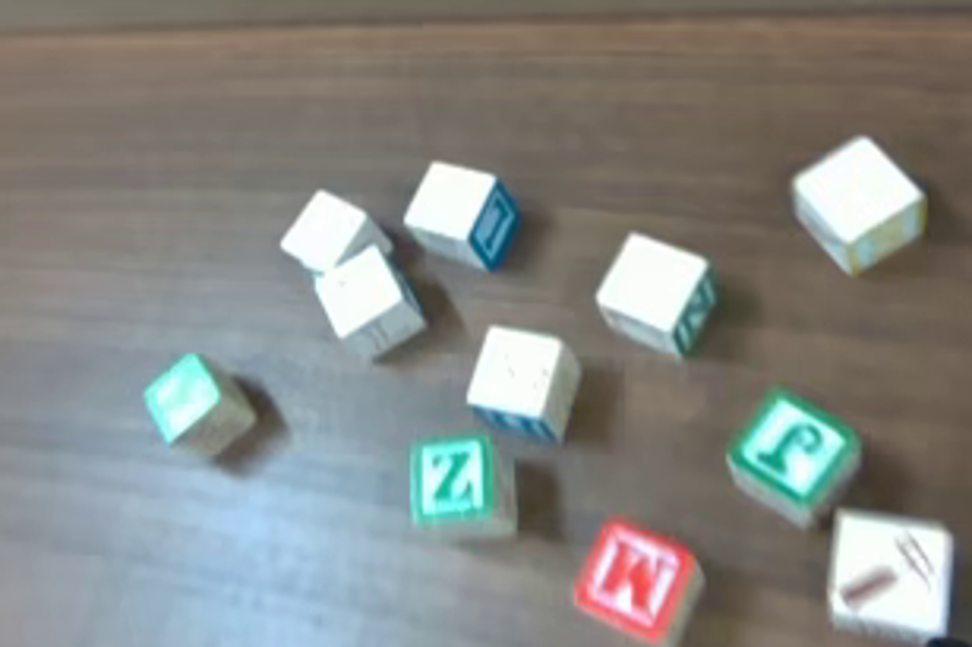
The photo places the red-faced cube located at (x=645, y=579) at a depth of thirty-two centimetres.
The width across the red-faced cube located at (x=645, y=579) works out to three centimetres.
